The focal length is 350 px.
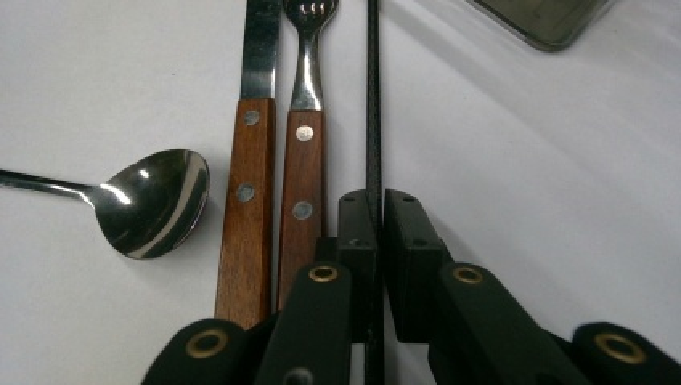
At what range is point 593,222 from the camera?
11.3cm

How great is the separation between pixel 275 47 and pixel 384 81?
4.5 cm

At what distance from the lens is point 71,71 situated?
13.9cm

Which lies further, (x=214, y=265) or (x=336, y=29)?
(x=336, y=29)

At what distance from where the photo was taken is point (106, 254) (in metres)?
0.112

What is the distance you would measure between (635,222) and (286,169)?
0.376ft

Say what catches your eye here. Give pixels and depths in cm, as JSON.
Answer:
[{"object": "smoky bin", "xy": [546, 16], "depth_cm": 12.7}, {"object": "metal spoon", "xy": [153, 206], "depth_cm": 10.5}, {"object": "wooden-handled knife", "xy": [249, 185], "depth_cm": 11.0}, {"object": "fork", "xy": [305, 145], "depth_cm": 11.4}, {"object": "thin black stick", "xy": [373, 97], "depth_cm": 12.9}]

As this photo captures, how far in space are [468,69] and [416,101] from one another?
0.025m

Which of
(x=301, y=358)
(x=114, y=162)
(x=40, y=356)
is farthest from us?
(x=114, y=162)

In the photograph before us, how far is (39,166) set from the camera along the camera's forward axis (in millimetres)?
124

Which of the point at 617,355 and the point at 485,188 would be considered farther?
the point at 485,188

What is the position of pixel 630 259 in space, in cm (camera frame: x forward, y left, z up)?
(10.9, -9.1, -2.1)

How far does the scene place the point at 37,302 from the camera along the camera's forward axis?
10.7 centimetres

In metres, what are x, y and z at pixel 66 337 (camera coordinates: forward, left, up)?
(0.103, 0.081, -0.043)

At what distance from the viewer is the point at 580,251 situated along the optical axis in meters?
0.110

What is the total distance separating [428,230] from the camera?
78mm

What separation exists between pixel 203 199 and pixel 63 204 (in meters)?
0.056

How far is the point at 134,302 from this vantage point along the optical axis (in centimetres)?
10.6
